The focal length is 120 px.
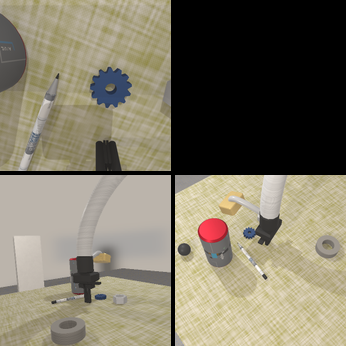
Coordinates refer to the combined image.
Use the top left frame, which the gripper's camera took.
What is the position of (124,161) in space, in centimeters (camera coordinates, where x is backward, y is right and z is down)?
(-12.9, 4.3, 8.3)

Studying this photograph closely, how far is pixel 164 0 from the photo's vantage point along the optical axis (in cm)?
8.6

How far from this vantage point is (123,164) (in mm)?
130

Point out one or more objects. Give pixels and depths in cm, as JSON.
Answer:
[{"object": "pen", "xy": [39, 125], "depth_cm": 11.3}, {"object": "gear", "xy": [113, 94], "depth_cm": 10.0}]

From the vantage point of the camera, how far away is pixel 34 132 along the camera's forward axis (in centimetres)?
11.6

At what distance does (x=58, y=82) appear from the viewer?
0.109 metres

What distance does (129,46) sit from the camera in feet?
0.316

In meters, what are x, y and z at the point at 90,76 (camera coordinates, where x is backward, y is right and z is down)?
(-0.106, 0.005, -0.008)

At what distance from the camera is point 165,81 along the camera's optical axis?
10.2cm

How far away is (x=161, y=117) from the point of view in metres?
0.112

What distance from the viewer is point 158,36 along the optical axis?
0.304 feet
